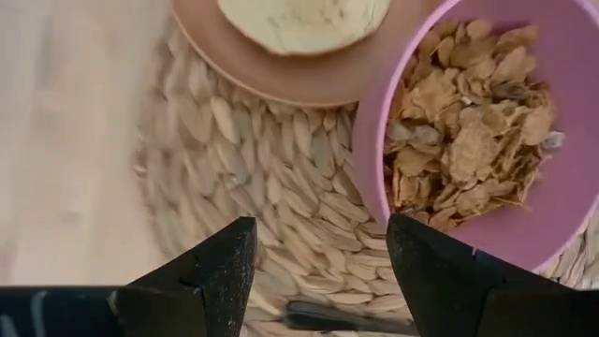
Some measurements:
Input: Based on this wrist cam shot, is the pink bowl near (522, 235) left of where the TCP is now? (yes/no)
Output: No
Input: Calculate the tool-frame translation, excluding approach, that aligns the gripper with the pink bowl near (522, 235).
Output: Right 11.2 centimeters / down 3.4 centimeters.
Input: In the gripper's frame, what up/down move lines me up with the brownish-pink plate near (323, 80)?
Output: Up 4.1 centimeters.
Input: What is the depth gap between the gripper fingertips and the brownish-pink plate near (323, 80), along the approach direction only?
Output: 11.8 centimeters.
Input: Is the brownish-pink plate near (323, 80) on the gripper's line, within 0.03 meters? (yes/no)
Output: No
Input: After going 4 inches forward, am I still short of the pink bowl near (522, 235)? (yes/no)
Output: No
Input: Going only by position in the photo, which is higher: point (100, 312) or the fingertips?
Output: The fingertips.
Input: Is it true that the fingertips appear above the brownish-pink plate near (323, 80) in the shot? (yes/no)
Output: No.
